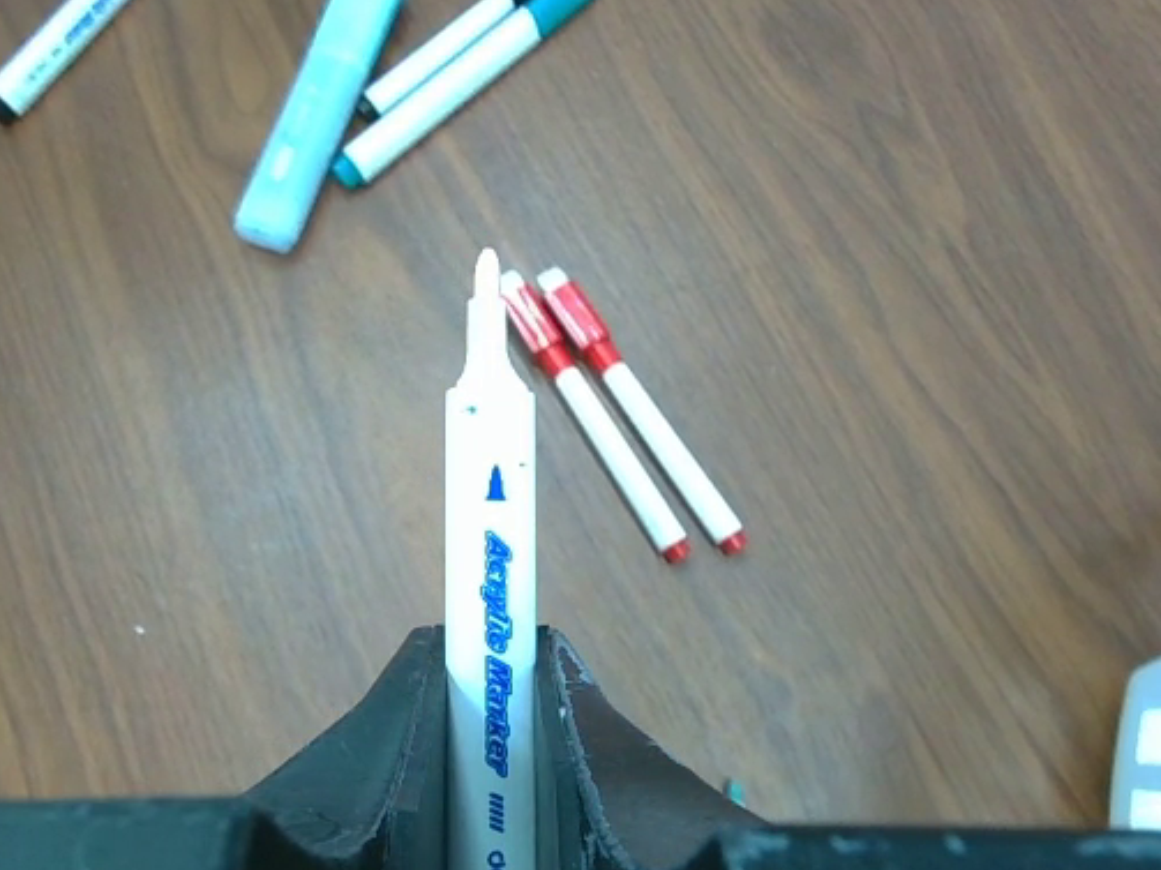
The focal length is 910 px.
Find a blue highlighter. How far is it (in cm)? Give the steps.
Pixel: (301, 146)
Opposite edges: (288, 90), (349, 117)
Apparent size = √((349 − 288)² + (117 − 90)²) = 67 px
Real size ≈ 2.4 cm
Depth = focal length × real size / apparent size = 910 × 2.4 / 67 = 32.6 cm
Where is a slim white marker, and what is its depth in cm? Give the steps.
Pixel: (490, 405)
Opposite edges: (446, 651), (534, 651)
Apparent size = 534 − 446 = 88 px
Real size ≈ 1.2 cm
Depth = focal length × real size / apparent size = 910 × 1.2 / 88 = 12.4 cm
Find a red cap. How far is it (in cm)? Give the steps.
Pixel: (566, 301)
Opposite edges: (545, 270), (611, 365)
Apparent size = √((611 − 545)² + (365 − 270)²) = 116 px
Real size ≈ 4.0 cm
Depth = focal length × real size / apparent size = 910 × 4.0 / 116 = 31.4 cm
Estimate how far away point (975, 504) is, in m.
0.28
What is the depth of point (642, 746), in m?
0.10
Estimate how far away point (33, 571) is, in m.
0.31
